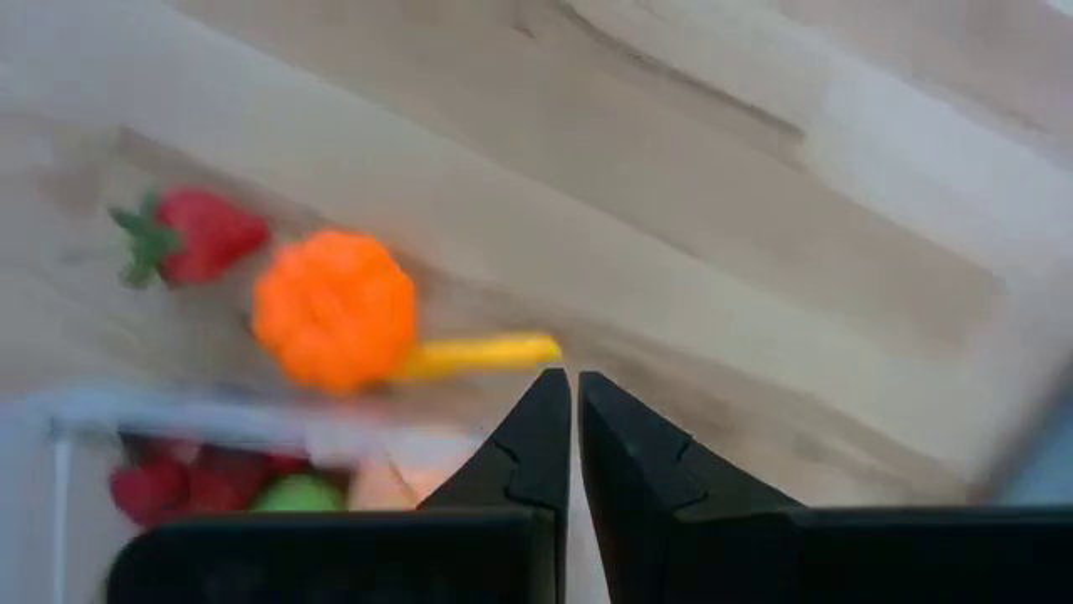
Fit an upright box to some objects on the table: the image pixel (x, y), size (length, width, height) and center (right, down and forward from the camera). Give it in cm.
red strawberry: [181, 235], [4.9, 3.0, 2.9], [-12.1, -2.2, 18.7] cm

